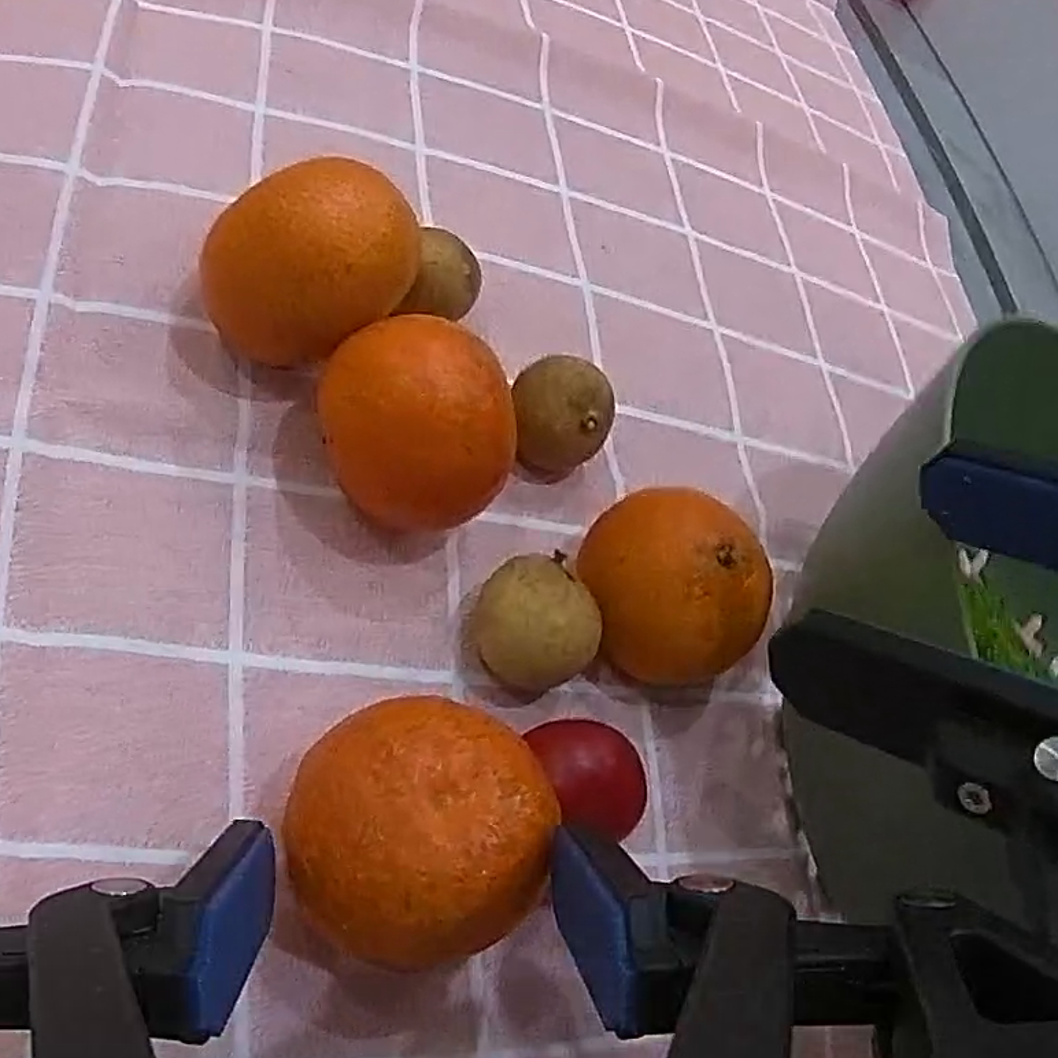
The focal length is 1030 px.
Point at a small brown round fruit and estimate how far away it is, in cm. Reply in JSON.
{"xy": [563, 399], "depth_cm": 22.3}
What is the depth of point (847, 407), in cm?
30.4
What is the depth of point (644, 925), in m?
0.108
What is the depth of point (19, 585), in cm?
17.9
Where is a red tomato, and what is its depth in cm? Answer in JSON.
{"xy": [595, 770], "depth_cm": 19.0}
